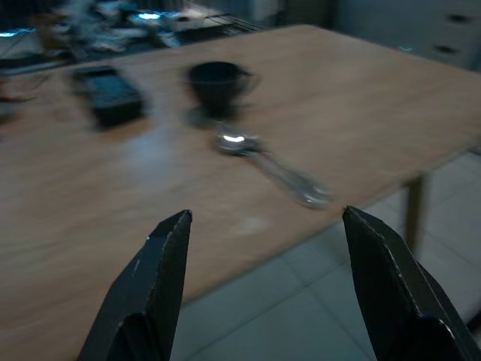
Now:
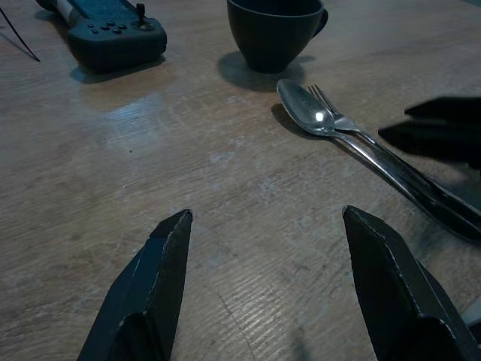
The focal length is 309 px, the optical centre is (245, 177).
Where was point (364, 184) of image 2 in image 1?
[254, 180]
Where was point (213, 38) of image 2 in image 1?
[184, 99]
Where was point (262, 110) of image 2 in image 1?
[205, 142]
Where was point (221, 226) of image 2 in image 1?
[162, 202]
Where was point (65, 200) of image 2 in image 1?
[81, 193]
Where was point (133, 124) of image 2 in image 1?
[123, 154]
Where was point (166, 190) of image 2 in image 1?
[136, 186]
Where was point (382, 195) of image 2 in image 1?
[263, 185]
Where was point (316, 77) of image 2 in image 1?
[246, 119]
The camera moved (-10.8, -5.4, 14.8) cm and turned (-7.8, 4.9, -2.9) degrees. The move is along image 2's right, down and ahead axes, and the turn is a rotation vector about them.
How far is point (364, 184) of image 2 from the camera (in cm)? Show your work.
Match in image 1: (254, 180)
Lens distortion: small
Without the rotation = (254, 180) rotated by (7.8, -4.9, 2.9) degrees = (228, 137)
Parallax in x = 228 - 364 = -136 px
Pixels from centre = 228 - 245 = -17 px
Depth = (focal length * move right - pixels from centre * move ahead) / parallax = (309 * (-10.8) - (-17) * 14.8) / (-136) = (-3337.2 - (-251.6)) / (-136) = -3085.6 / (-136) = 22.7 cm
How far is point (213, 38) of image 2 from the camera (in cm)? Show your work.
Match in image 1: (184, 99)
Lens distortion: small
Without the rotation = (184, 99) rotated by (7.8, -4.9, 2.9) degrees = (158, 46)
Parallax in x = 158 - 213 = -55 px
Pixels from centre = 158 - 245 = -87 px
Depth = (focal length * move right - pixels from centre * move ahead) / parallax = (309 * (-10.8) - (-87) * 14.8) / (-55) = (-3337.2 - (-1287.6)) / (-55) = -2049.6 / (-55) = 37.3 cm
